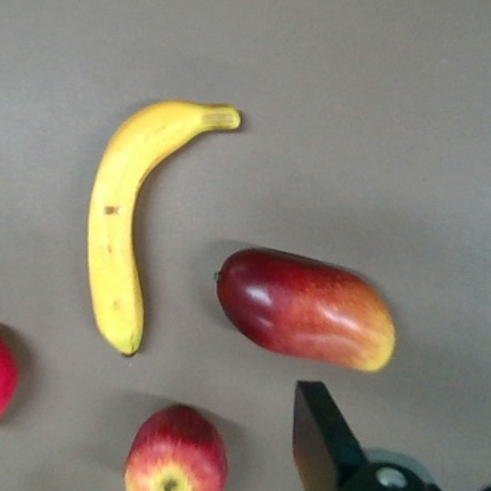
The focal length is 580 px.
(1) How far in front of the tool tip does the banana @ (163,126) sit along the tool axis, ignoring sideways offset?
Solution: 23.9 centimeters.
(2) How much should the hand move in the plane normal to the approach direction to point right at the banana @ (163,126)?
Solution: Right: 1.2 centimeters, then up: 8.7 centimeters.
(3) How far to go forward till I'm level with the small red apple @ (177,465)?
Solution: 19.1 centimeters.
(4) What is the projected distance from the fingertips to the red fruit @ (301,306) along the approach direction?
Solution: 19.4 centimeters.
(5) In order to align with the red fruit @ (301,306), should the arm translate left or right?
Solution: Right.
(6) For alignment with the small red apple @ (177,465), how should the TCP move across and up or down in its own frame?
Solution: Right: 2.1 centimeters, then down: 12.8 centimeters.
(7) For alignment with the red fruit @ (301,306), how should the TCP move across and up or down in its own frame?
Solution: Right: 9.8 centimeters, then down: 2.5 centimeters.
